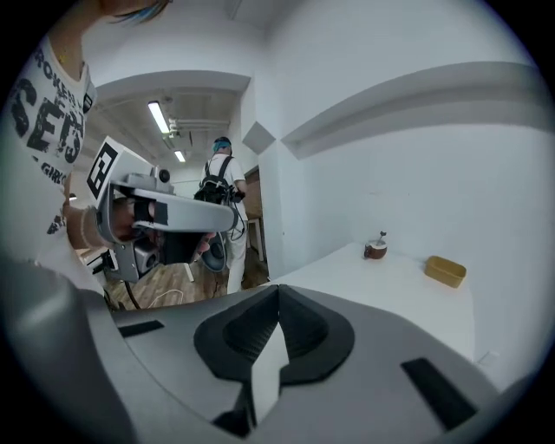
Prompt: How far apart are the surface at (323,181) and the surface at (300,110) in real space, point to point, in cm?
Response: 51.5 cm

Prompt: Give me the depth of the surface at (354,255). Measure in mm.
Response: Somewhere near 587 mm.

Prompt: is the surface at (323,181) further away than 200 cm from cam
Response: nope

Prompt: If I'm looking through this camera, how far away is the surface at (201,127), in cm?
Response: 259.6 cm, roughly.

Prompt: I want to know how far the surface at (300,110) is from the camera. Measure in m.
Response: Estimated at 0.713 m.

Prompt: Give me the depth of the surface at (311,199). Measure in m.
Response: 1.018 m or so.

